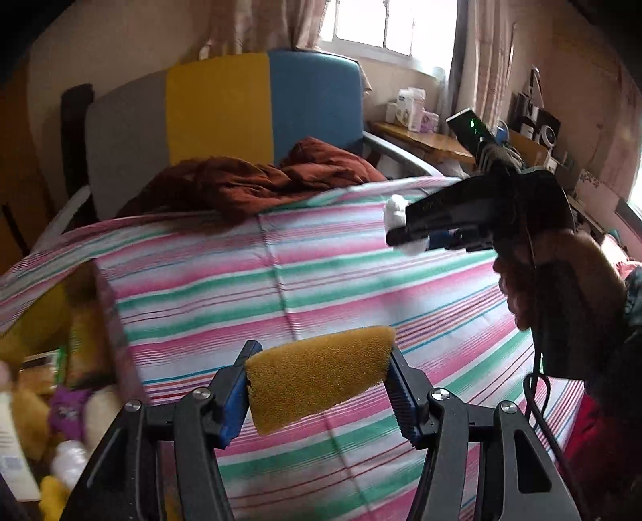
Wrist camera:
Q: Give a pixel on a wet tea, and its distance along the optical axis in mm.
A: wet tea not visible
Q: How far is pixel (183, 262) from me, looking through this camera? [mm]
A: 267 millimeters
